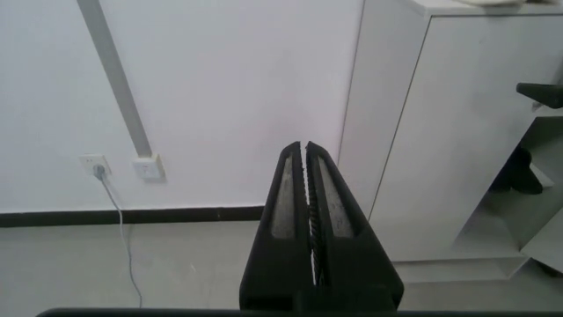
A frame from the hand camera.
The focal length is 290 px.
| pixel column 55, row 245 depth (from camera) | 79 cm |
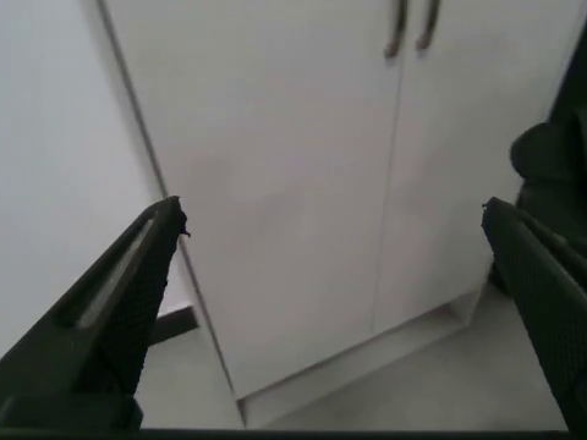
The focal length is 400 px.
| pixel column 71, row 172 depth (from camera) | 46 cm |
